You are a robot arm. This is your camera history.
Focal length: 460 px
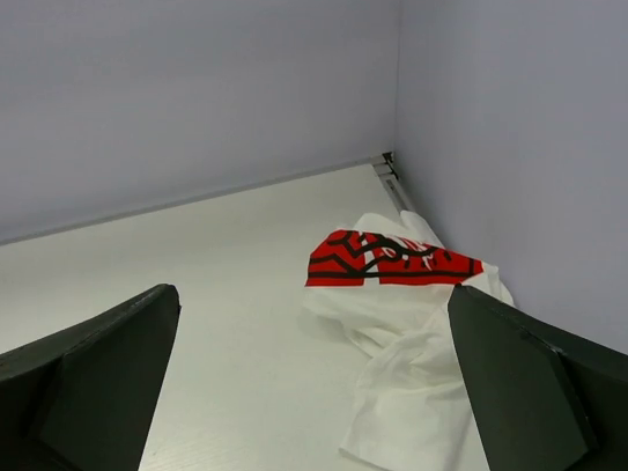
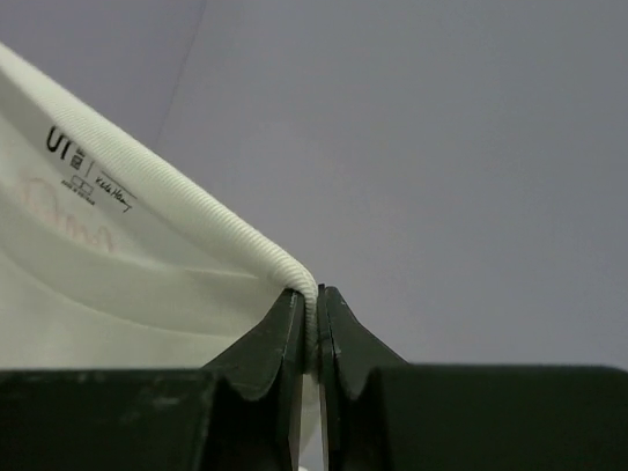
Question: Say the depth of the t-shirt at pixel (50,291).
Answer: About 6.4in.

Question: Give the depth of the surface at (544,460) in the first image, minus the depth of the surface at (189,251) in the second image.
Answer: -2.5in.

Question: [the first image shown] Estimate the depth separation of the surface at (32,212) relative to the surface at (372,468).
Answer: About 10.8in.

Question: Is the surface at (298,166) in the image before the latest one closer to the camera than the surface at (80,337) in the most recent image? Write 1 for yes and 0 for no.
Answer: 0

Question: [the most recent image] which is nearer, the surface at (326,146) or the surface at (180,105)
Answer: The surface at (326,146).

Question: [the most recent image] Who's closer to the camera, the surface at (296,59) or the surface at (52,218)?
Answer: The surface at (52,218).

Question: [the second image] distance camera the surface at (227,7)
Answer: About 31.6in.

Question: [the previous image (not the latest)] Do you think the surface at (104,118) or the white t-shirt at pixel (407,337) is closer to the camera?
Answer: The white t-shirt at pixel (407,337).

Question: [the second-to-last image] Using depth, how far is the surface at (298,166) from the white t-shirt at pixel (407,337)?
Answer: About 15.3in.

